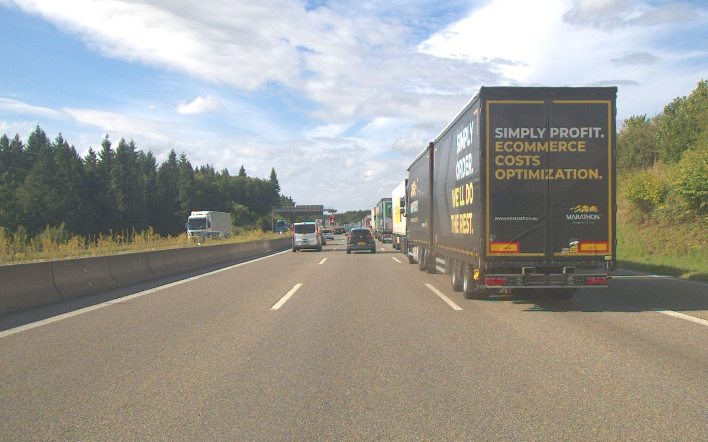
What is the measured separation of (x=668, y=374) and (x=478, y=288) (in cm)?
757

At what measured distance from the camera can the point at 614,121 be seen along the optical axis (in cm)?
1287

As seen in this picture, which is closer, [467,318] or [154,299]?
[467,318]

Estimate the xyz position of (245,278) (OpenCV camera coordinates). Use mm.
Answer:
(-3426, 1722, 22300)

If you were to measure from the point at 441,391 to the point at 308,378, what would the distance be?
4.64 feet

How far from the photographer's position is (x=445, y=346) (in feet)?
30.5

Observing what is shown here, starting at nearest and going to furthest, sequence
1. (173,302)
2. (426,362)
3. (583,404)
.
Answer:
(583,404)
(426,362)
(173,302)

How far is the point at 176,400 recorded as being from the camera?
6.26m

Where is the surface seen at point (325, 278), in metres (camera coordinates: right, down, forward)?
(-0.89, 1.69, 21.79)

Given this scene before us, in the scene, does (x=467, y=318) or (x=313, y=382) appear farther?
(x=467, y=318)

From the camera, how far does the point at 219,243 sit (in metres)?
36.7

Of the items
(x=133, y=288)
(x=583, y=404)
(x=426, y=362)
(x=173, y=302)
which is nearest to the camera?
(x=583, y=404)

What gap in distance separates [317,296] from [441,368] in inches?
332

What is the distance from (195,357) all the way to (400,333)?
3.24m

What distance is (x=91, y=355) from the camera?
8.62m

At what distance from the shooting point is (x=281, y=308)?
13.5m

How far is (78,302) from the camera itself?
15148mm

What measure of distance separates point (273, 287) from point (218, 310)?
513cm

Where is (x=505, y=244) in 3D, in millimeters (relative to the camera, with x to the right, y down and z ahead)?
(2809, 417, 12906)

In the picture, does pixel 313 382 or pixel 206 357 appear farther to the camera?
pixel 206 357

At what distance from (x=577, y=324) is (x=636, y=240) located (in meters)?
27.2

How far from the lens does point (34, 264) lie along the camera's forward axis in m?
15.0

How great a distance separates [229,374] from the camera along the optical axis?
7.55m
